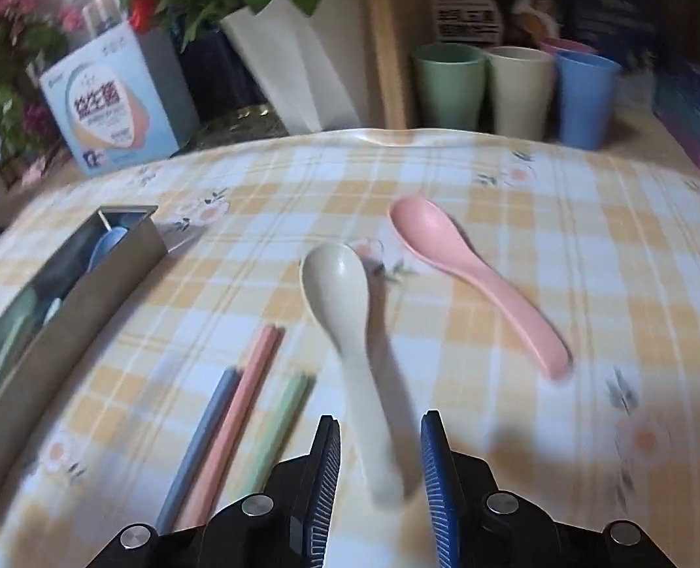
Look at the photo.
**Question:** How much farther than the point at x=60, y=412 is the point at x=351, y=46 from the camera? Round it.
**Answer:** About 13 cm.

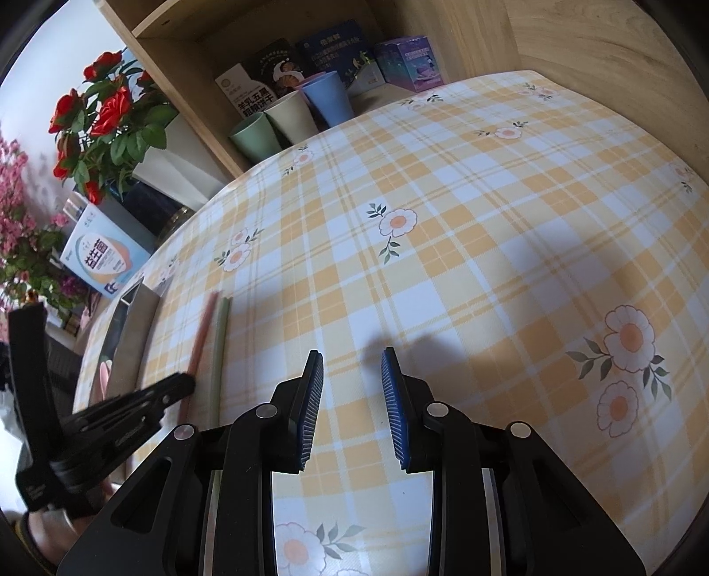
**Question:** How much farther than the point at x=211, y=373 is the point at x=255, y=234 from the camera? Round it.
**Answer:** About 9 cm.

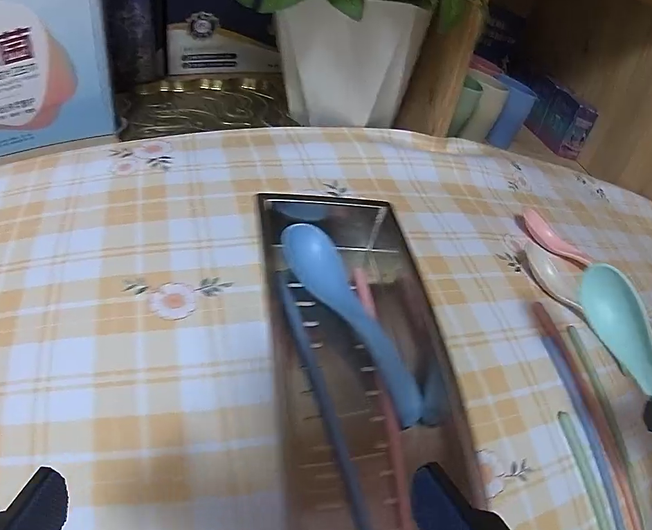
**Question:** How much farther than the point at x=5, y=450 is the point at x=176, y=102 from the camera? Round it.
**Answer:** About 35 cm.

